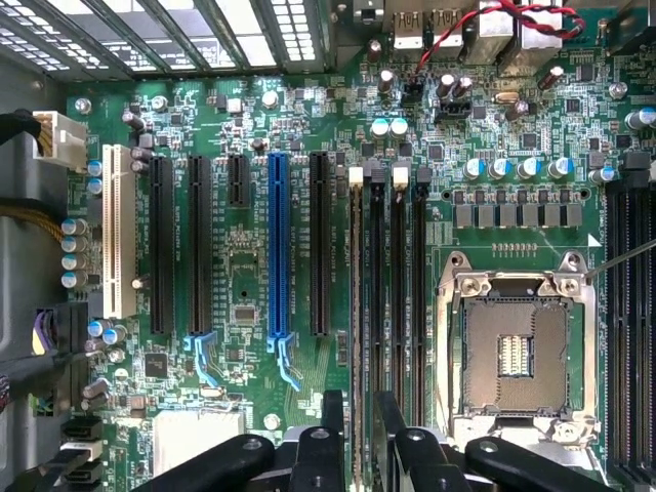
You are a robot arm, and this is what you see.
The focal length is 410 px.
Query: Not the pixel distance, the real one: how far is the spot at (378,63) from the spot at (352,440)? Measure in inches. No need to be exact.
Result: 8 inches
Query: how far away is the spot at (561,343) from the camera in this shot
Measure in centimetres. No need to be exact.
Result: 20 centimetres
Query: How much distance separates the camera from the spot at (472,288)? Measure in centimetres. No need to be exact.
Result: 20 centimetres
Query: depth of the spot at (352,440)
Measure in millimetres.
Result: 203 millimetres
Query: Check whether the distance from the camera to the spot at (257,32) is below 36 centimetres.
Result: yes
